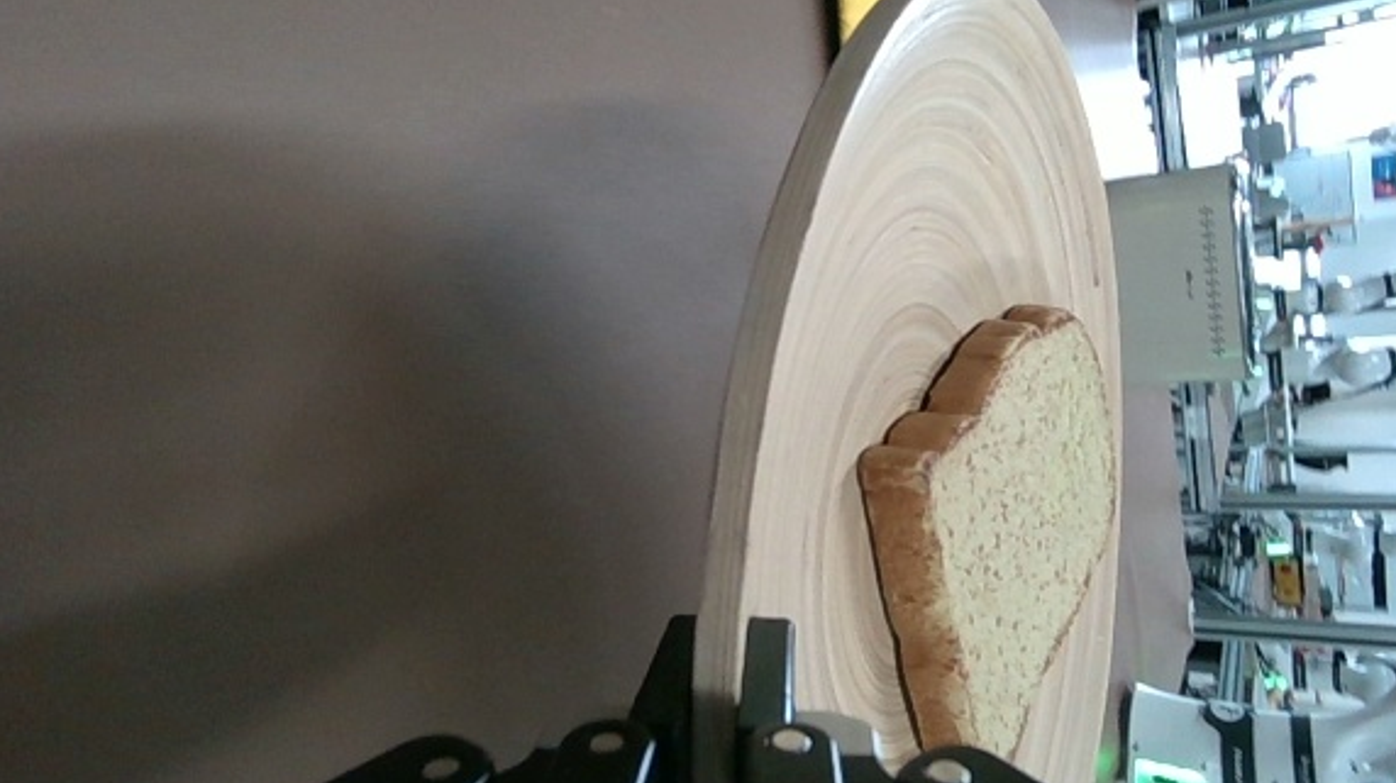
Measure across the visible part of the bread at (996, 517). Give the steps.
True span ≈ 11.7 cm
Edges: (966, 336), (1028, 707)
Apparent span = √((1028 − 966)² + (707 − 336)²) = 376 px
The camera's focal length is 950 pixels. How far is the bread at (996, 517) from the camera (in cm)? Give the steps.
Distance from the camera = focal length × true span / apparent span = 950 × 11.7 / 376 = 29.6 cm
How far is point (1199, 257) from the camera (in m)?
1.051
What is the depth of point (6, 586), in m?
0.192
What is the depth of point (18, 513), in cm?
19.5
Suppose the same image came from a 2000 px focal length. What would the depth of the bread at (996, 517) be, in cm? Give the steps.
Distance from the camera = focal length × true span / apparent span = 2000 × 11.7 / 376 = 62.2 cm
